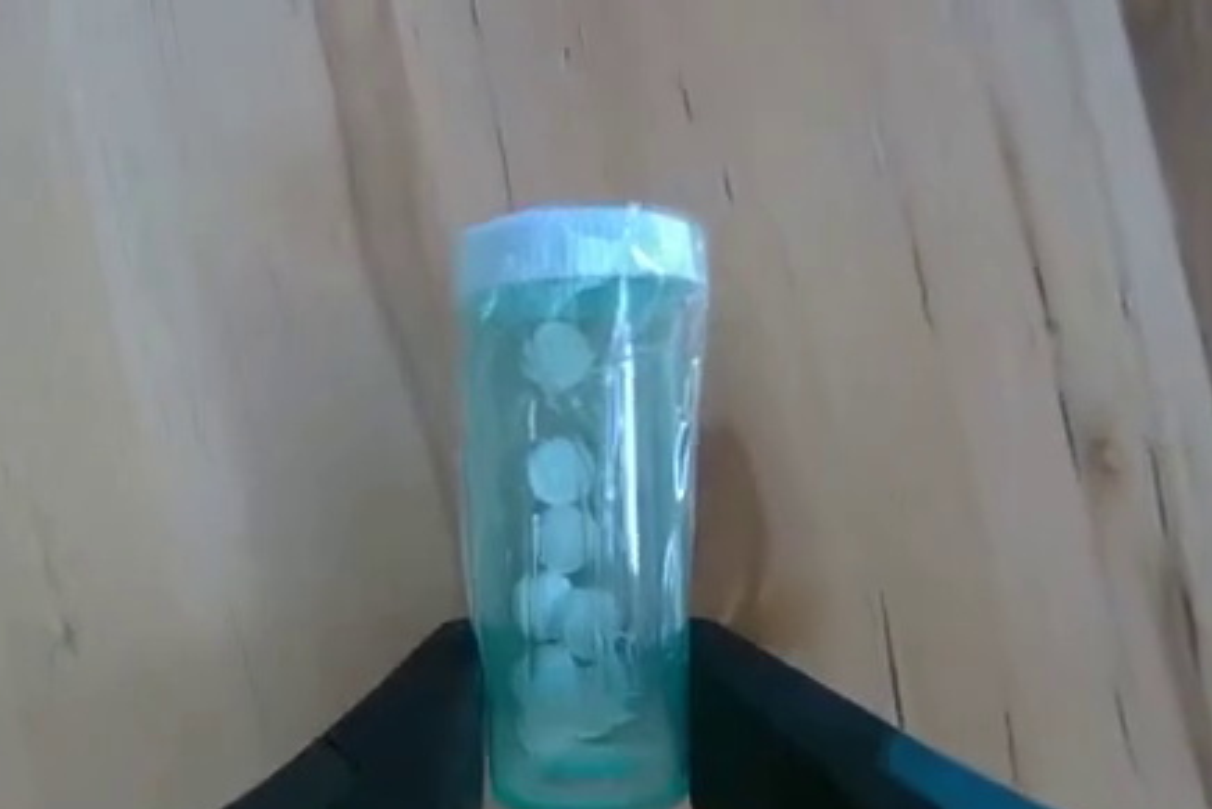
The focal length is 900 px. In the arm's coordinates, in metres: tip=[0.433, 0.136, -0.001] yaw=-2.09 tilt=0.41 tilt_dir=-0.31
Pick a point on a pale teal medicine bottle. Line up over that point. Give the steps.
Pale teal medicine bottle: pixel (579, 529)
Going straight down, the gripper lands at: (595, 654)
Gap right in the image ≈ -0.002 m
Gap up in the image ≈ 0.015 m
Image right, in the arm's axes = (cos(yaw), sin(yaw)) = (cos(-2.09), sin(-2.09)) = (-0.496, -0.868)
Image up, in the arm's axes = (-sin(yaw), cos(yaw)) = (0.868, -0.496)
Move = gap right * image right + gap up * image up = -0.002 * (-0.496, -0.868) + 0.015 * (0.868, -0.496) = (0.014, -0.006) m
Target = tip + move = (0.433, 0.136) + (0.014, -0.006) = (0.447, 0.130) m
Length of the move = sqrt(0.014^2 + (-0.006)^2) = 0.015 m
Lined up before the move (within 0.02 m)? 0.015 < 0.02, so yes
